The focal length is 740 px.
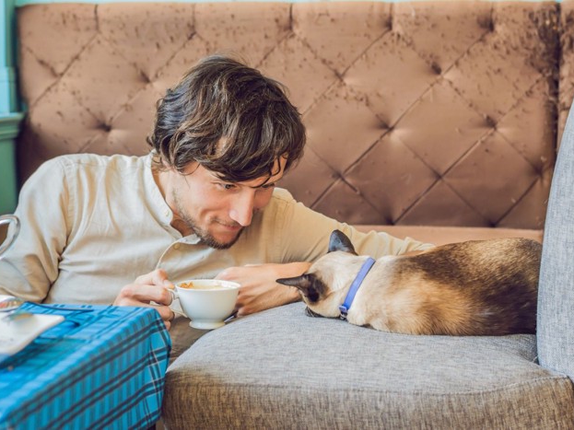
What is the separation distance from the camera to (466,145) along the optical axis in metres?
2.26

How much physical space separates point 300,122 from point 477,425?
34.5 inches

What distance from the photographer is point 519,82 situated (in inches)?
87.3

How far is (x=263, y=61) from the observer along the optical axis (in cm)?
230

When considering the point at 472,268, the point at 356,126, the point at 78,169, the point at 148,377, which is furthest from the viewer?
the point at 356,126

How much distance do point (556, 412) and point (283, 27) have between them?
57.7 inches

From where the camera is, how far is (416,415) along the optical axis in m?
1.20

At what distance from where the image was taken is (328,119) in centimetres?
230

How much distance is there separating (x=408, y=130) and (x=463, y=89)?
204mm

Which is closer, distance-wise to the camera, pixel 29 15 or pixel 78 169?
pixel 78 169

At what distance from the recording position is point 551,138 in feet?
7.34

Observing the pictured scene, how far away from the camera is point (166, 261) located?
6.05ft

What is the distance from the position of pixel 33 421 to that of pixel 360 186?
1.57 metres

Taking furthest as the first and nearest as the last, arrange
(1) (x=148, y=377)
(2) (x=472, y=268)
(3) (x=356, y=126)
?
1. (3) (x=356, y=126)
2. (2) (x=472, y=268)
3. (1) (x=148, y=377)

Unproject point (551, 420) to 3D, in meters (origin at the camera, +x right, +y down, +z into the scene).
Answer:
(0.44, 0.34, 1.23)

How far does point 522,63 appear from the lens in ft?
7.25

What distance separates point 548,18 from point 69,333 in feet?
5.67

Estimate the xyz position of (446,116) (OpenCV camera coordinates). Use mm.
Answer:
(486, -301, 2260)

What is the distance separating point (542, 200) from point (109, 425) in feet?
5.28

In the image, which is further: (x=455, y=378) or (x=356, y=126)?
(x=356, y=126)

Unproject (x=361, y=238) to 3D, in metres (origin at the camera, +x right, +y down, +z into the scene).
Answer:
(0.20, 0.06, 2.00)

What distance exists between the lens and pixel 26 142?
2393 millimetres

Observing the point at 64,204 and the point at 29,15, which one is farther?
the point at 29,15
